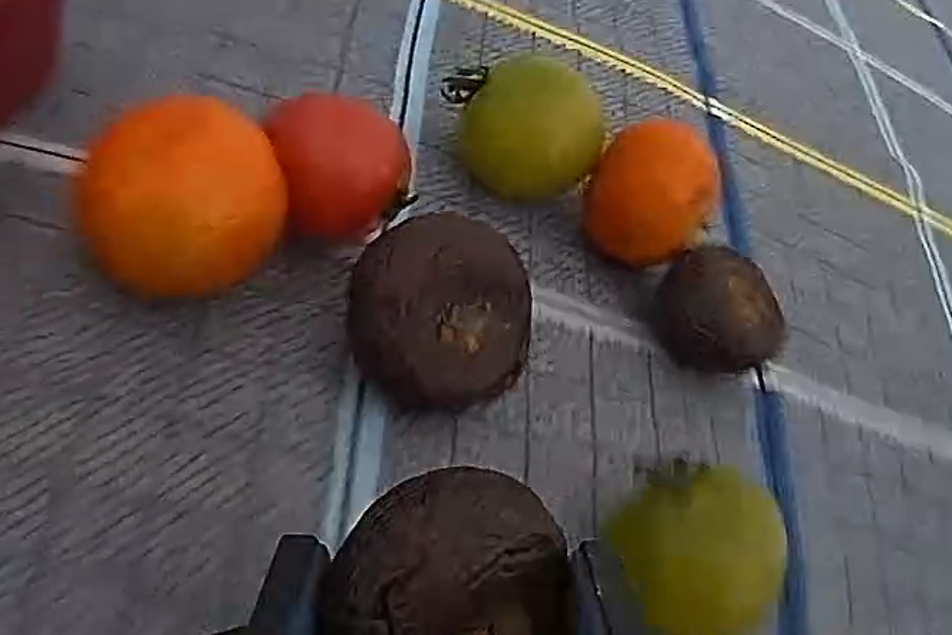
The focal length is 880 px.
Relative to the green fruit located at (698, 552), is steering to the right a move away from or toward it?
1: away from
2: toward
2: toward

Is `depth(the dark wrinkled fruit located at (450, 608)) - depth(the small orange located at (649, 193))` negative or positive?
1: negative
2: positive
1: negative

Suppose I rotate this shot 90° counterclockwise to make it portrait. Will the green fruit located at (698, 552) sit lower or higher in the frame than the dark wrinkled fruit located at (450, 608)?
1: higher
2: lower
1: higher

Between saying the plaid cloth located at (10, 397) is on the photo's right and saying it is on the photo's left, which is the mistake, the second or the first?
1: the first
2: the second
1: the first

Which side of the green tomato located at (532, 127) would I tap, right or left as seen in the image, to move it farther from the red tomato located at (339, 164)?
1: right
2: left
2: left

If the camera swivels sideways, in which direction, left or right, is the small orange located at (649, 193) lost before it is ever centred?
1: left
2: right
1: left

